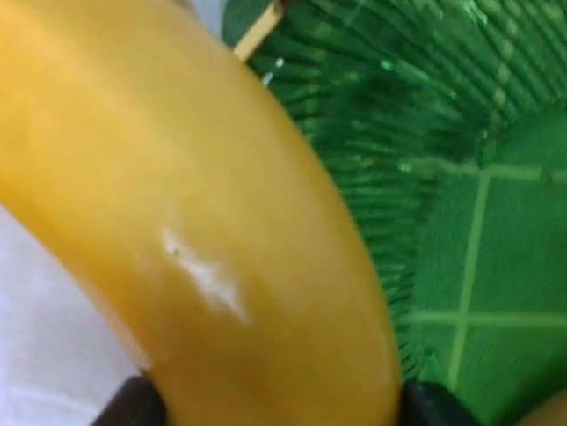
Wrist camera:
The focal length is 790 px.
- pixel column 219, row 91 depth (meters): 0.10
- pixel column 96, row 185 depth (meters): 0.09
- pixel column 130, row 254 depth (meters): 0.09
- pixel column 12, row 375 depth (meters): 0.12
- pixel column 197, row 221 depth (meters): 0.09
